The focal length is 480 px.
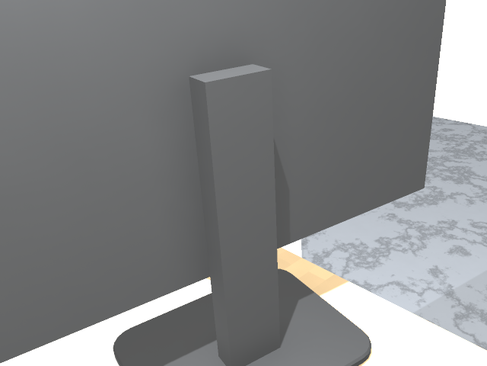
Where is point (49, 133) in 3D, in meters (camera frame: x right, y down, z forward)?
(-0.125, -0.032, 0.309)

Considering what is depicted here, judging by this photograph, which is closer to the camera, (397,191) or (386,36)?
(386,36)

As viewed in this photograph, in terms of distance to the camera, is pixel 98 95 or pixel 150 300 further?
pixel 150 300

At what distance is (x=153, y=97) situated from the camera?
1.110 ft

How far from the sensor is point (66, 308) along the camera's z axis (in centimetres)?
35.8

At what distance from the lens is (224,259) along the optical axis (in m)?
0.39

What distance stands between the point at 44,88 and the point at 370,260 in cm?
192.1

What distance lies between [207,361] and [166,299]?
4.80 inches

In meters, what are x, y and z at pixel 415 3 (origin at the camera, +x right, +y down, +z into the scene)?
(0.159, -0.166, 0.444)

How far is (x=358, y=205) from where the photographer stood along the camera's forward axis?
1.639 ft

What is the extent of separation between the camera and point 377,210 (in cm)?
243.6

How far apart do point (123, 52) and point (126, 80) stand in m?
0.02

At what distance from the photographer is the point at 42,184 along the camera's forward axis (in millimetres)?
318

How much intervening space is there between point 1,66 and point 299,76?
224 mm

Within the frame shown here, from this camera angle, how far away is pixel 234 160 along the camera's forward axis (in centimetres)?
36.2

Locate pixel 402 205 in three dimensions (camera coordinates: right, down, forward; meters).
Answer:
(0.817, 0.116, 2.471)

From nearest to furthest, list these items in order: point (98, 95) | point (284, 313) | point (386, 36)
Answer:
point (98, 95)
point (386, 36)
point (284, 313)

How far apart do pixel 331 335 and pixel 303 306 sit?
0.05m

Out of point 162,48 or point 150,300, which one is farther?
point 150,300

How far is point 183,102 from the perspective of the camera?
35.2 centimetres

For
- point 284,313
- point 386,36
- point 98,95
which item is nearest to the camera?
point 98,95

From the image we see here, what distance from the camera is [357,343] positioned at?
0.47 metres
